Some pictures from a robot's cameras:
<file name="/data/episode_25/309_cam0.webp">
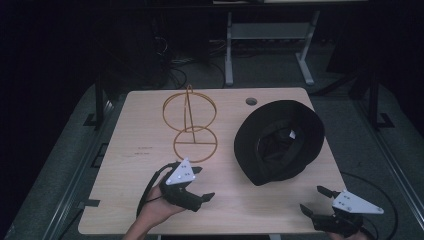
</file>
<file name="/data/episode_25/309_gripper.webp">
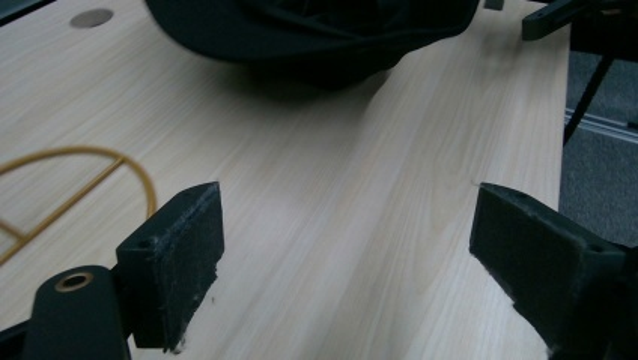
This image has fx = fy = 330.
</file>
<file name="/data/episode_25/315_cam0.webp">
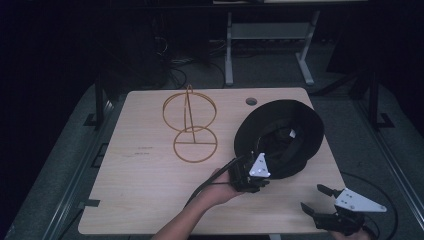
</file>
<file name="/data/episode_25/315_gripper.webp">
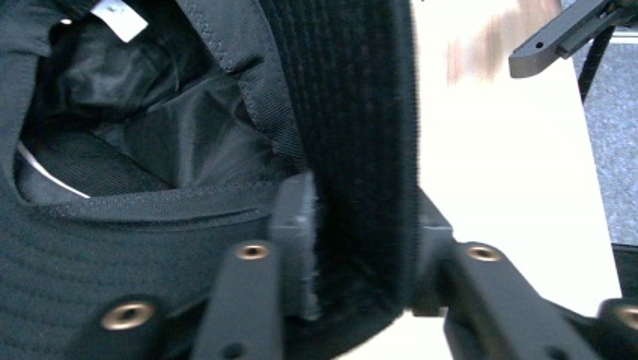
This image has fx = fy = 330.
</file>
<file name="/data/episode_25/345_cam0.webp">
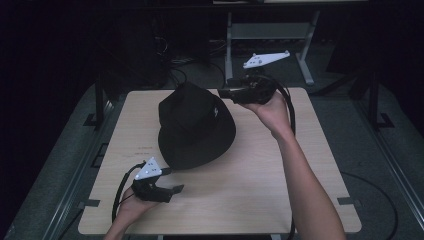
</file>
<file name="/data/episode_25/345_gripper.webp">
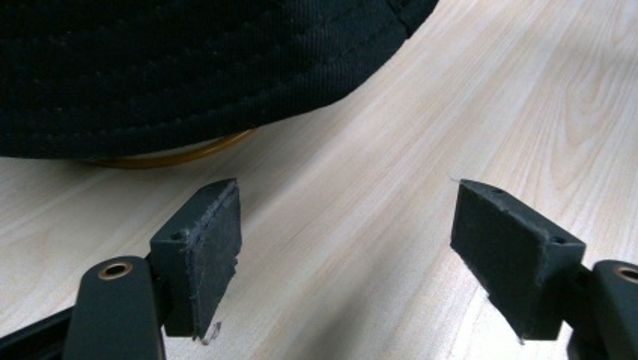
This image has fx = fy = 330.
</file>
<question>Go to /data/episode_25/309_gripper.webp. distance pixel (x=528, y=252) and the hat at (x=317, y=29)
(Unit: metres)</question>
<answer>Approximately 0.197 metres</answer>
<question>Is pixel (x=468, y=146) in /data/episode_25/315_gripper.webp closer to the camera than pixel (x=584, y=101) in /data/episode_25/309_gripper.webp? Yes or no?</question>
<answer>Yes</answer>
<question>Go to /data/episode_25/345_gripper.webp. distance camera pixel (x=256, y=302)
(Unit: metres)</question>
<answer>Approximately 0.140 metres</answer>
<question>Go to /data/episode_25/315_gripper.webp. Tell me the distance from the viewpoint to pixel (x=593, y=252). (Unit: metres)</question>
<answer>Approximately 0.163 metres</answer>
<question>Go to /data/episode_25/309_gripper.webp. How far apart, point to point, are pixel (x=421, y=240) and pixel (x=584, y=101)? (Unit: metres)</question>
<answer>Approximately 0.384 metres</answer>
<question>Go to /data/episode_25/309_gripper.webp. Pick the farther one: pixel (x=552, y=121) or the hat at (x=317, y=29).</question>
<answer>Pixel (x=552, y=121)</answer>
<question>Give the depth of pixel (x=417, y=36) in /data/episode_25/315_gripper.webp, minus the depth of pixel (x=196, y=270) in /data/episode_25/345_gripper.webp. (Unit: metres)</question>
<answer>0.184 metres</answer>
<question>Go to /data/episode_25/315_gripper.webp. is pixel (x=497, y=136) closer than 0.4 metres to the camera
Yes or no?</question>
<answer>Yes</answer>
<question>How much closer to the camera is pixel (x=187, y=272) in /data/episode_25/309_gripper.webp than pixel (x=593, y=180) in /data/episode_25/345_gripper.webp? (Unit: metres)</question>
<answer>0.114 metres</answer>
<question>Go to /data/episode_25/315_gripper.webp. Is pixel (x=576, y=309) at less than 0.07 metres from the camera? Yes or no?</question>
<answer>No</answer>
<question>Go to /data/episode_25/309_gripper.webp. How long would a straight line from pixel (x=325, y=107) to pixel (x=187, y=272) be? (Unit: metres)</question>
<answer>Approximately 0.230 metres</answer>
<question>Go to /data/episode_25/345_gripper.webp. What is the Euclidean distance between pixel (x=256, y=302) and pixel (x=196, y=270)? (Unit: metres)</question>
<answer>Approximately 0.079 metres</answer>
